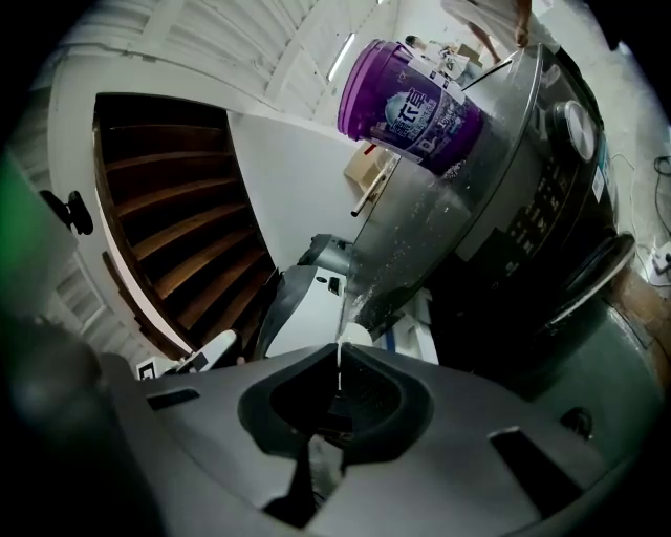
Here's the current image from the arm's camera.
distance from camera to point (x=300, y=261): 126 centimeters.
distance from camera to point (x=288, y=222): 163 centimeters.
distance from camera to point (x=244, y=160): 130 centimeters.
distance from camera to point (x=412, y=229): 22 centimeters.
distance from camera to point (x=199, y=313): 93 centimeters.
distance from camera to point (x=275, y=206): 154 centimeters.
